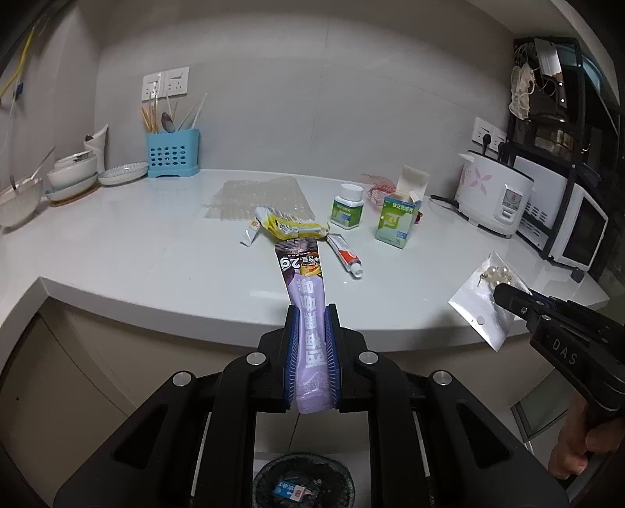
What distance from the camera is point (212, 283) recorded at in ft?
0.775

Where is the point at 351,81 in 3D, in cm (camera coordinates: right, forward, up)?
(11.0, 51.5, 47.2)

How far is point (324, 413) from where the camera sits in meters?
0.369

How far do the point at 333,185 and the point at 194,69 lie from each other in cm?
53.3

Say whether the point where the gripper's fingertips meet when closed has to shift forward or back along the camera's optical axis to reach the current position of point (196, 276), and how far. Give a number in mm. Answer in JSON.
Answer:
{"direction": "forward", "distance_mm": 110}

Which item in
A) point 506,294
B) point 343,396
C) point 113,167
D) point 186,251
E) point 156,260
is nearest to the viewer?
point 343,396

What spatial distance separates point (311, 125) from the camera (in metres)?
0.583

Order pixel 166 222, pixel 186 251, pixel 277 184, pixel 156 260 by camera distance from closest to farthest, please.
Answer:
pixel 156 260 < pixel 186 251 < pixel 166 222 < pixel 277 184

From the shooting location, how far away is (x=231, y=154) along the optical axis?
61.5 cm

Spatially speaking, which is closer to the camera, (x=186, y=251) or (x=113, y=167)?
(x=186, y=251)

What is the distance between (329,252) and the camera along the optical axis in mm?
317

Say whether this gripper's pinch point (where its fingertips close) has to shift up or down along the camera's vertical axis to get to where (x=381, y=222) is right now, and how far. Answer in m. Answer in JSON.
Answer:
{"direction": "up", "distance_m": 0.087}

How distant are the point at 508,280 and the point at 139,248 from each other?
1.365 feet

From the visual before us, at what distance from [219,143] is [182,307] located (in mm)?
556

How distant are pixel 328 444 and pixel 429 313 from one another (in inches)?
21.76

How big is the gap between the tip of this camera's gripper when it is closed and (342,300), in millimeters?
115

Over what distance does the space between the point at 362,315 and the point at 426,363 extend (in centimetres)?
15.8

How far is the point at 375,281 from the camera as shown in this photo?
0.275m

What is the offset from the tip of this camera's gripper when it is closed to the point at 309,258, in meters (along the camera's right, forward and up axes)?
(-0.001, 0.015, 0.034)

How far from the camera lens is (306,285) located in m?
0.135

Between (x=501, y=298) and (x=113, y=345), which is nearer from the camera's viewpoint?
(x=501, y=298)

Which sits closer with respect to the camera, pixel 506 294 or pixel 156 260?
pixel 506 294

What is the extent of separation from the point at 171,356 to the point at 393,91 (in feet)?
2.539

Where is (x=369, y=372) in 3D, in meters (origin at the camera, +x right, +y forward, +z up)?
(0.020, 0.072, -0.038)

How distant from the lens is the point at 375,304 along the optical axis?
9.46 inches

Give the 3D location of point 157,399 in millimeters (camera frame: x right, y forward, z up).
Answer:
(-45, 51, -42)

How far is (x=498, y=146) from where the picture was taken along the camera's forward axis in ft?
1.919
